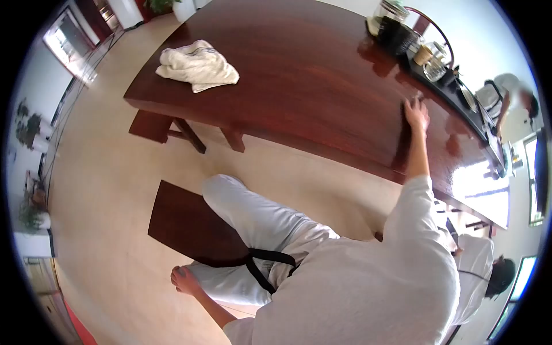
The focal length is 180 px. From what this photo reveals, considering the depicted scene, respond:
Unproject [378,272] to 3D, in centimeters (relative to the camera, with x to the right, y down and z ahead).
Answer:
(15.2, 15.2, 20.3)

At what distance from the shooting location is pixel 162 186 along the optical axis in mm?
669

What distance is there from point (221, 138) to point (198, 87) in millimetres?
827

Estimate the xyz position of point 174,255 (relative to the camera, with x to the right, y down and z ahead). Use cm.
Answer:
(-84.2, 68.4, 115.5)

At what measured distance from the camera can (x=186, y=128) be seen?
0.914m

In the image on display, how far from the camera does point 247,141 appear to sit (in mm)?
1286

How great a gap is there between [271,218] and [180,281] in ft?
1.377

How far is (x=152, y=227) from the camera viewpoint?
63.5cm

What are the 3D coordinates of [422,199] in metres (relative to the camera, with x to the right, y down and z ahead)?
(0.293, 0.057, 0.268)

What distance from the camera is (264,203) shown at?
580 millimetres

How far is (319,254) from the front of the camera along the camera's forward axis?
38.5 centimetres

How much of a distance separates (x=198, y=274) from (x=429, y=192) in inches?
29.19

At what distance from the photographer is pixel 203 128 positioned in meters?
1.177

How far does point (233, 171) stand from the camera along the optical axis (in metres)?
1.183

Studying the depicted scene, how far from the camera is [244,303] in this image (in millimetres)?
498
